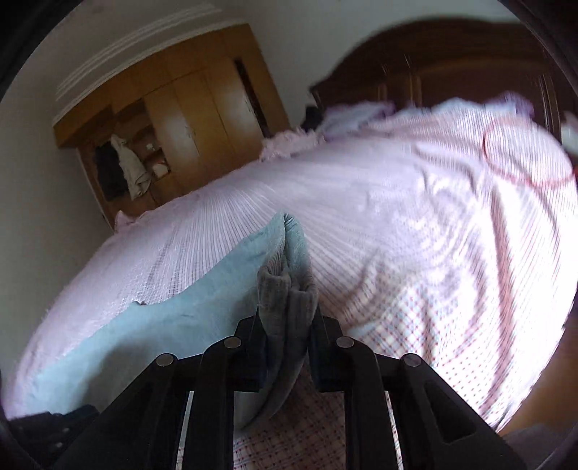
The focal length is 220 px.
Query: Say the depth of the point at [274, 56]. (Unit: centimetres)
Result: Looks like 193.9 cm.
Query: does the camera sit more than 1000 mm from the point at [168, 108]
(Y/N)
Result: Y
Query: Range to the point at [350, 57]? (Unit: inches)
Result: It's about 41.3 in away.
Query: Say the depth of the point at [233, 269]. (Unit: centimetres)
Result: That's 25.5 cm.
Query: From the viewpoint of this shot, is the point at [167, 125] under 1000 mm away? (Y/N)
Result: N
